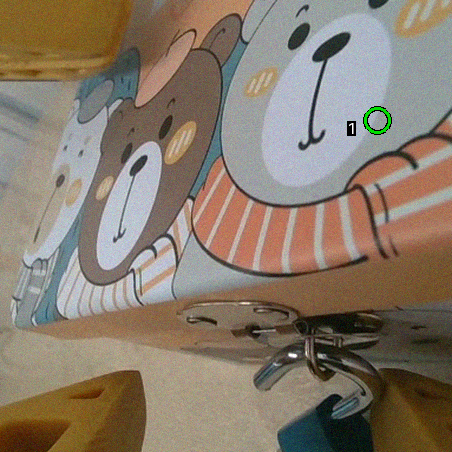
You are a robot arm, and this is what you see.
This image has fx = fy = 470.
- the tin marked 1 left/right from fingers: 1.2 cm to the right.
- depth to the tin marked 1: 4.6 cm.
